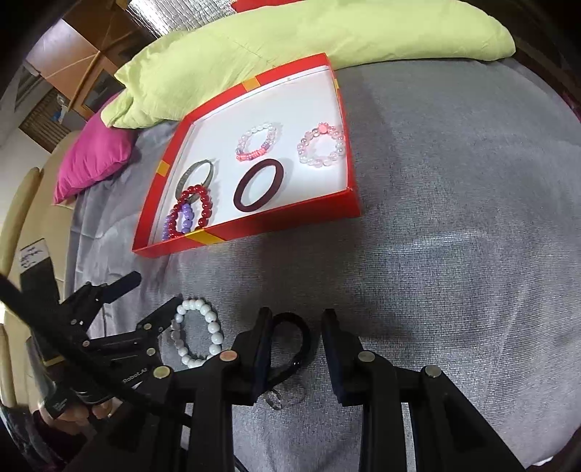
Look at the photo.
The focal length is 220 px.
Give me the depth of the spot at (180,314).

18.6 centimetres.

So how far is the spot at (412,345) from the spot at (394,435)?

7.9 centimetres.

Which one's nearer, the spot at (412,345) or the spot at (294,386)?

The spot at (412,345).

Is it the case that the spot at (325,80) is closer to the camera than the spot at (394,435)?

No.

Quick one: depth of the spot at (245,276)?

17.1 centimetres.

